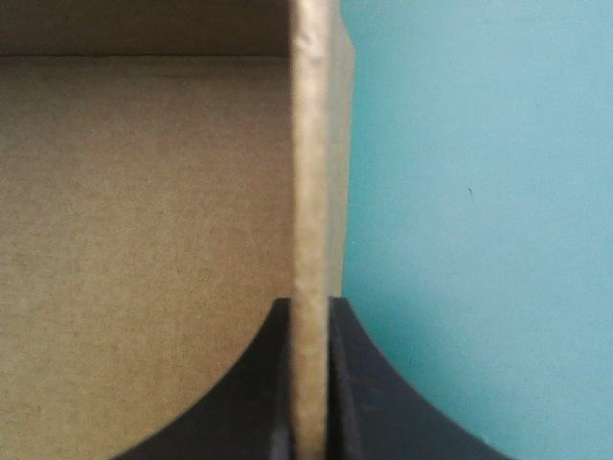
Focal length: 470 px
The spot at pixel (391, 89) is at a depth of 0.412 metres.
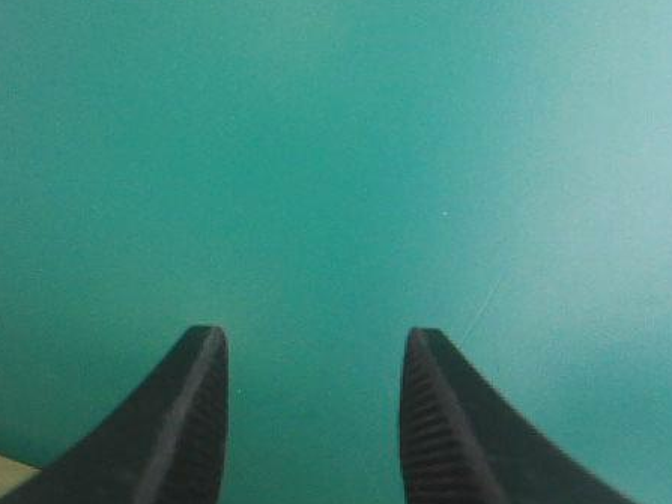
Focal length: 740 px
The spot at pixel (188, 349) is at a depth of 0.108 metres.
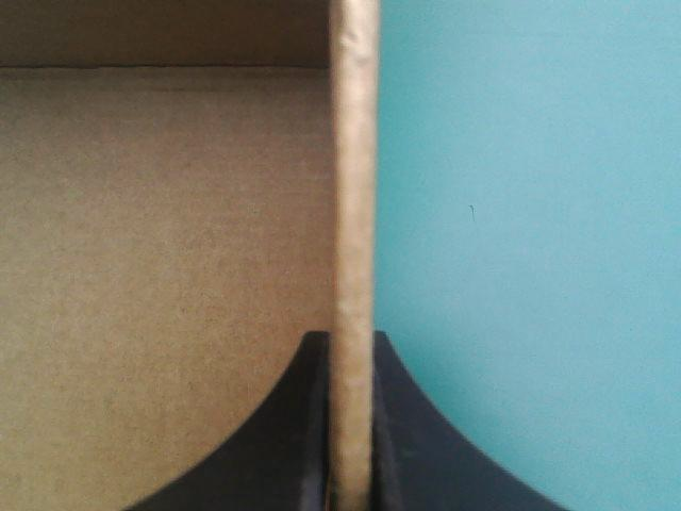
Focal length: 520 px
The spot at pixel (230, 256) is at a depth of 0.167 metres.
